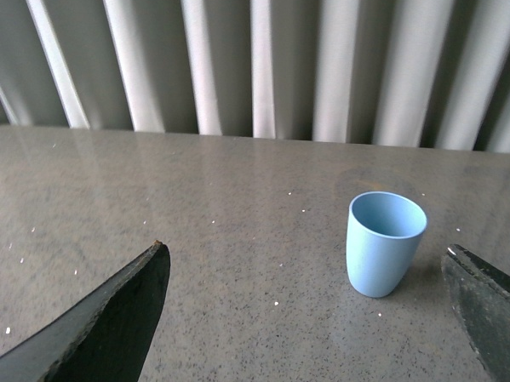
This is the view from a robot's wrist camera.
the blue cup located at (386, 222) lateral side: Right
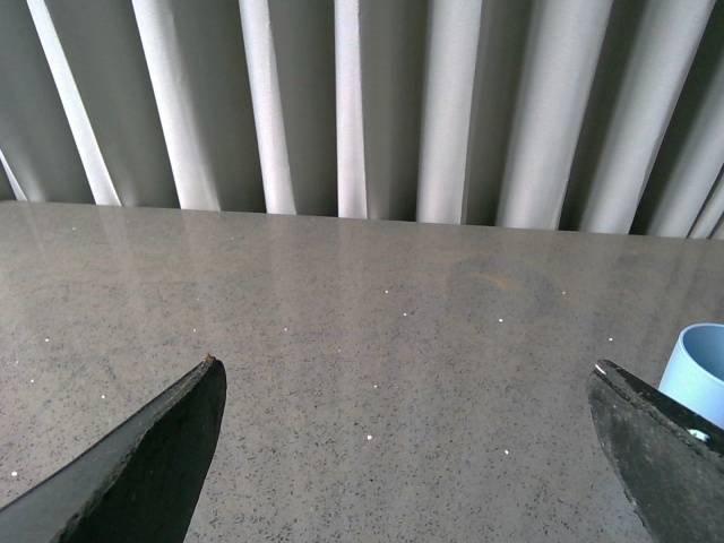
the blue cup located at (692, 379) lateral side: Right
